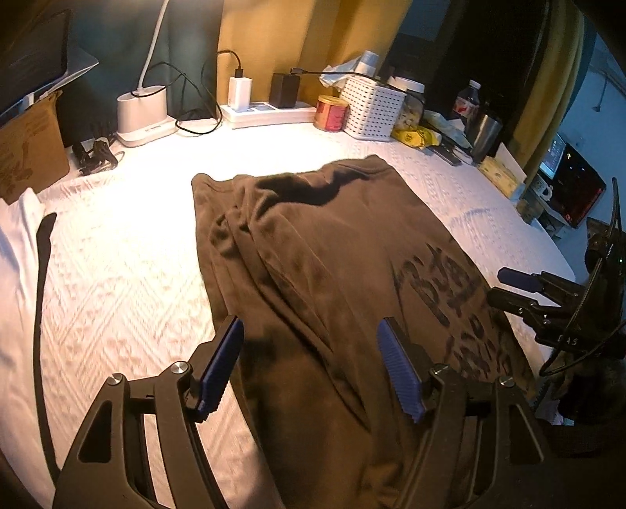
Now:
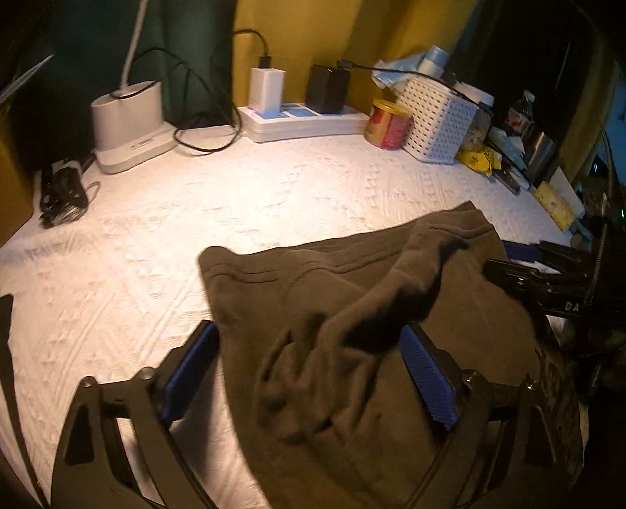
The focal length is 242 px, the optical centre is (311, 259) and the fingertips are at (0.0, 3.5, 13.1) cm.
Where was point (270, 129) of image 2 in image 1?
[242, 120]
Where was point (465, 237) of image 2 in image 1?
[366, 172]
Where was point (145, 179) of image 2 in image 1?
[155, 151]
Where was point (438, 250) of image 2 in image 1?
[333, 174]
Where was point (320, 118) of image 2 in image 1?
[278, 111]
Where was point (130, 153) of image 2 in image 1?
[144, 134]
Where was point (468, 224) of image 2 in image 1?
[369, 165]
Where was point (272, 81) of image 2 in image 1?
[243, 86]
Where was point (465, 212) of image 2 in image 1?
[369, 159]
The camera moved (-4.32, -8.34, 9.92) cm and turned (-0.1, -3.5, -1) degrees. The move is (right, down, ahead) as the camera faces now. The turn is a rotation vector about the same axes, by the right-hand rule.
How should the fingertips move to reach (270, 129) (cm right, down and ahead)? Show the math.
Same point in image 1: (242, 120)
Lens distortion: too large to triangulate
Depth by eye ≈ 23.8 cm
Right of the camera ≈ -4.5 cm
Down from the camera ≈ -14.4 cm
From the fingertips = (right, down, depth) - fingertips = (-4.5, -14.4, 23.8) - (0.0, 3.5, 13.1) = (-4.5, -17.9, 10.7) cm
Is that point where the fingertips would close? no
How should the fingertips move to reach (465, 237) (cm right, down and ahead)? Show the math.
Same point in image 1: (366, 172)
Lens distortion: too large to triangulate
Depth by eye ≈ 16.3 cm
Right of the camera ≈ 12.3 cm
Down from the camera ≈ -1.8 cm
From the fingertips = (right, down, depth) - fingertips = (12.3, -1.8, 16.3) - (0.0, 3.5, 13.1) = (12.3, -5.3, 3.2) cm
Is that point where the fingertips would close? no
